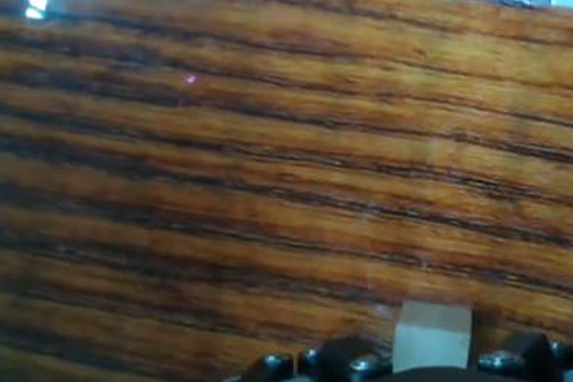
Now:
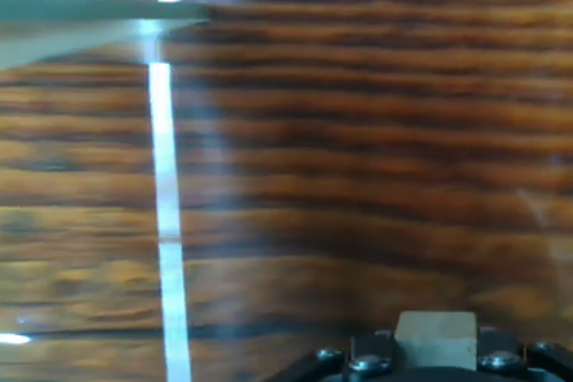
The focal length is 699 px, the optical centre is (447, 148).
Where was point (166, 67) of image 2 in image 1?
out of view
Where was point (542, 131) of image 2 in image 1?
[328, 244]
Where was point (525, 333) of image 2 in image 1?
out of view
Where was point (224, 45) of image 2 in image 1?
out of view
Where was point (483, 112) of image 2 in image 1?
[243, 207]
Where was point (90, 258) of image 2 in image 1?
out of view
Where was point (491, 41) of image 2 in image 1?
[262, 102]
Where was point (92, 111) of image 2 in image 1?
out of view
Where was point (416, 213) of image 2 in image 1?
[130, 349]
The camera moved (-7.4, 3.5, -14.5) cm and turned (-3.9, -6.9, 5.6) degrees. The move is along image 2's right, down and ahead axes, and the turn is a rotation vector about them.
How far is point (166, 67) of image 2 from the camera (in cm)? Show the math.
Match in image 1: out of view, so can't triangulate
Depth by eye ≈ 49.5 cm
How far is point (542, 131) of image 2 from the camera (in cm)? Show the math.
Match in image 1: (328, 244)
Lens distortion: small
With the camera's turn undone = (328, 244) rotated by (3.9, 6.9, -5.6) degrees = (421, 202)
Parallax in x = 421 - 542 = -121 px
Pixels from centre = 421 - 447 = -26 px
Depth = (focal length * move right - pixels from centre * move ahead) / parallax = (699 * (-7.4) - (-26) * (-14.5)) / (-121) = (-5172.6 - 377) / (-121) = -5549.6 / (-121) = 45.9 cm
